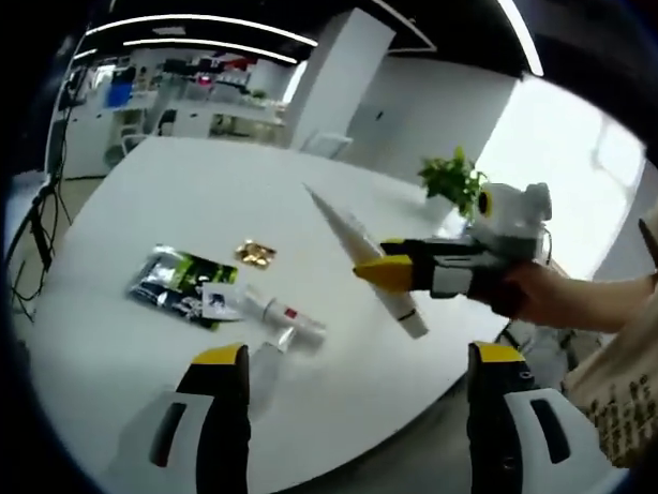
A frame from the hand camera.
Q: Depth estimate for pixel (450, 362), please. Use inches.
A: 13 inches
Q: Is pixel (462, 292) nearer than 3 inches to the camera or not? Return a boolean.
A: false
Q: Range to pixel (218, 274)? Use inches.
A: 12 inches
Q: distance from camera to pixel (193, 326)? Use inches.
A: 9 inches
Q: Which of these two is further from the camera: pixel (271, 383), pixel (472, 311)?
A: pixel (472, 311)
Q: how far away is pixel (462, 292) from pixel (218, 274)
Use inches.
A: 13 inches
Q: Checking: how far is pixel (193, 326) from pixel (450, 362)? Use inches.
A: 16 inches
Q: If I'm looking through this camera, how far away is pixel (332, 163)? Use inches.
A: 48 inches
